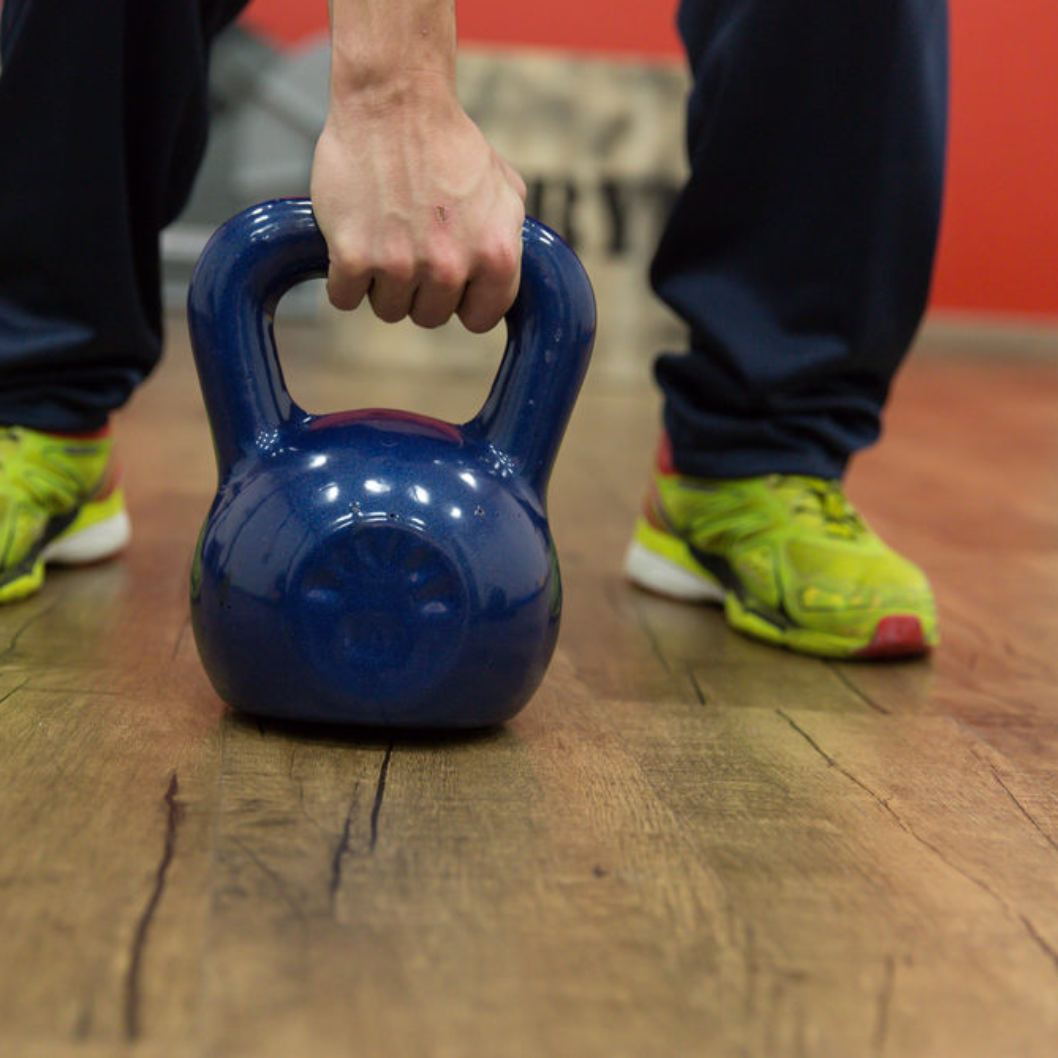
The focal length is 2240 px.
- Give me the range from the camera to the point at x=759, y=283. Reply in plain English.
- The camera is 138.7 centimeters from the point at x=759, y=283.
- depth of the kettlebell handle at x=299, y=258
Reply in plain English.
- Somewhere near 111.7 centimeters.
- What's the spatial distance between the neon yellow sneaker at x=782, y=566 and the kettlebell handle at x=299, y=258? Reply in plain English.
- Just about 40.0 centimeters.
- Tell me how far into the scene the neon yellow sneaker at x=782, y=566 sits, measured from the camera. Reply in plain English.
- Maybe 135.4 centimeters.
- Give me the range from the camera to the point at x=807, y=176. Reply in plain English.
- Estimated at 135.9 centimeters.
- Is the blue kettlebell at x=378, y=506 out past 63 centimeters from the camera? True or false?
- true
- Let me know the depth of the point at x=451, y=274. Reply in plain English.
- 107.8 centimeters, roughly.
